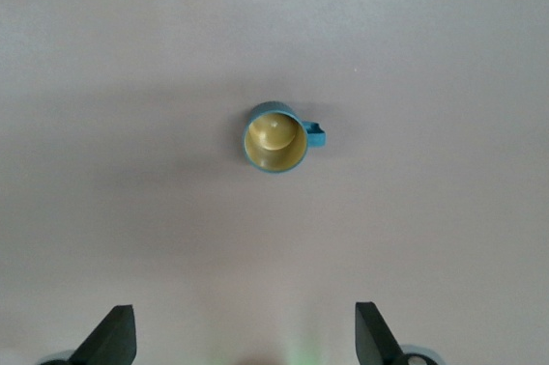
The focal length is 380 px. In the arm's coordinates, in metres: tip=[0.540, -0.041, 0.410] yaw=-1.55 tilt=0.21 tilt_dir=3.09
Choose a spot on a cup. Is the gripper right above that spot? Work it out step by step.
Cup: pixel (277, 139)
Going straight down, the gripper lands at: (264, 126)
Error right in the picture ≈ 0.020 m
Error up in the picture ≈ -0.018 m
Picture right, in the arm's axes = (cos(yaw), sin(yaw)) = (cos(-1.55), sin(-1.55)) = (0.021, -1.000)
Picture up, in the arm's axes = (-sin(yaw), cos(yaw)) = (1.000, 0.021)
Move = error right × picture right + error up × picture up = 0.020 × (0.021, -1.000) + (-0.018) × (1.000, 0.021) = (-0.018, -0.020) m
Goal = tip + move = (0.540, -0.041) + (-0.018, -0.020) = (0.522, -0.061) m
Distance to move = √((-0.018)² + (-0.020)²) = 0.027 m
Lined up (within 0.02 m)? 0.027 ≥ 0.02, so no
